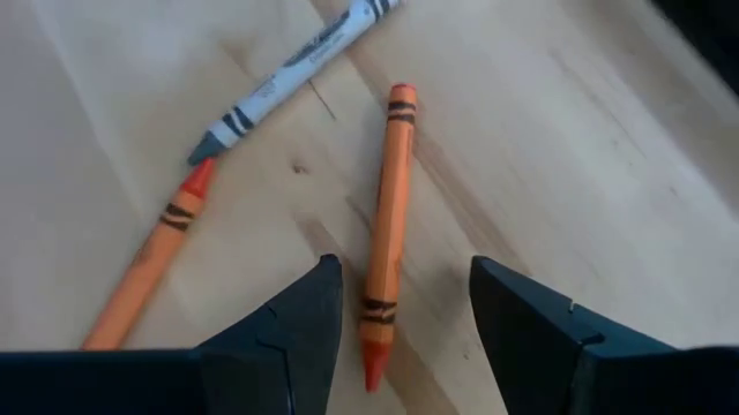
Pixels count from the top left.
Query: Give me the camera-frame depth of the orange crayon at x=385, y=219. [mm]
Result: 113
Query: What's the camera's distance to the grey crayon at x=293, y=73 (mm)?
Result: 123
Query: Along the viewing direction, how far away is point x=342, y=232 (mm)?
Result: 118
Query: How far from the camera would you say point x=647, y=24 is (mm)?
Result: 124
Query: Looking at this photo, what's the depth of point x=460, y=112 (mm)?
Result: 123
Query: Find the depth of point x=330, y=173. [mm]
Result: 122
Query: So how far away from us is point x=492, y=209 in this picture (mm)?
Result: 117
